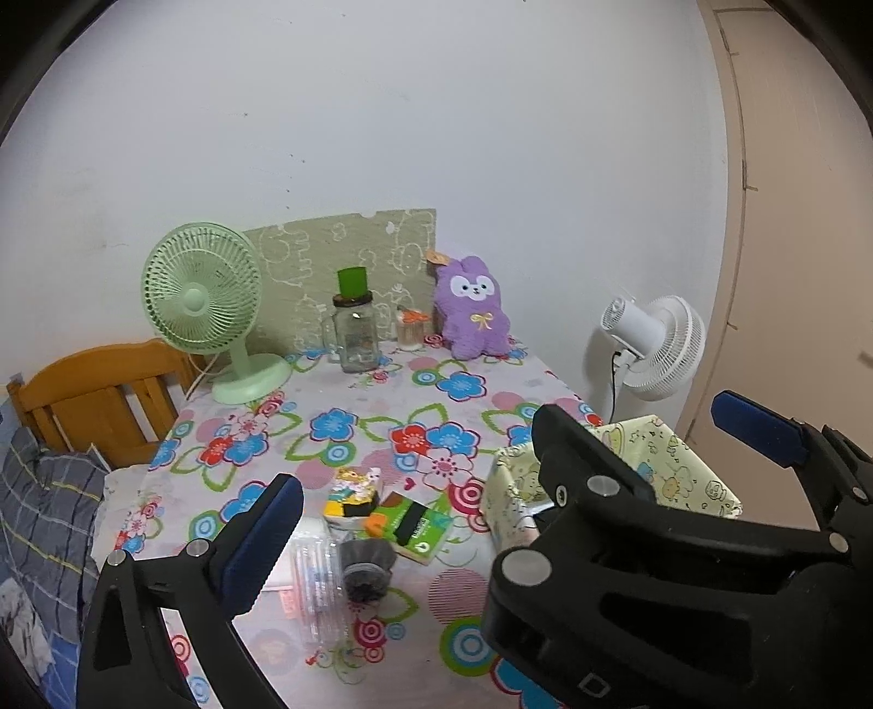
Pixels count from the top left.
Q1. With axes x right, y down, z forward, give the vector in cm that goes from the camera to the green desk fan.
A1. -33.9, -14.9, 37.3

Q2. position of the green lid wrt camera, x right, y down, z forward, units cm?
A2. -14.7, -17.3, 54.0

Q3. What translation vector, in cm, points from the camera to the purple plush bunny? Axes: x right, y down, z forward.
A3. 5.5, -16.8, 63.3

